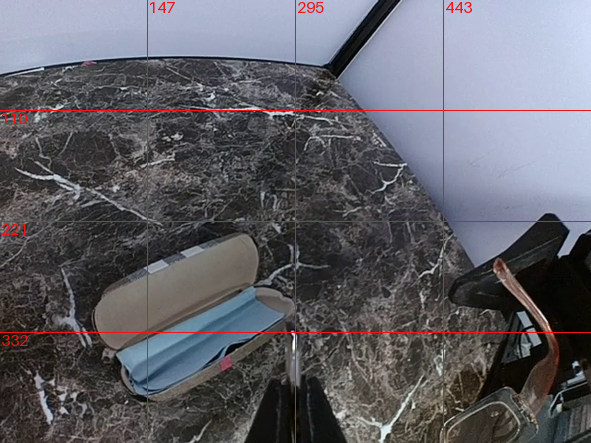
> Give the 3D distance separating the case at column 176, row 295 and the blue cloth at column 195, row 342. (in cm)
4 cm.
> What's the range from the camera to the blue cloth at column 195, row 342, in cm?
24 cm.
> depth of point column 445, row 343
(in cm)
41 cm.
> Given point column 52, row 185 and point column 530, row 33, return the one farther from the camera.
Point column 530, row 33.
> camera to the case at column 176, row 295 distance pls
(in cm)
24 cm.
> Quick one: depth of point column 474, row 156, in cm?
58 cm.
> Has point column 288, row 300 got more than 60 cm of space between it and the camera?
No.
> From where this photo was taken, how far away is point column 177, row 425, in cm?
21 cm.
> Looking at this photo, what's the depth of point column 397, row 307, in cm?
39 cm.
